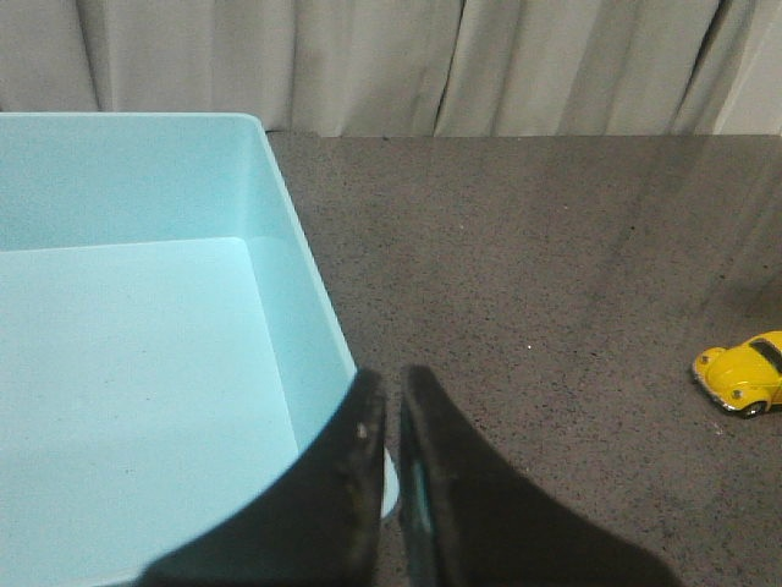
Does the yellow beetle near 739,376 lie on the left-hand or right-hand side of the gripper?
Right.

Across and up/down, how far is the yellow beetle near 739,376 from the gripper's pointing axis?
Go 235 mm to the right and 136 mm down.

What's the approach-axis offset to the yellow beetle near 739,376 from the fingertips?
Looks like 253 mm.

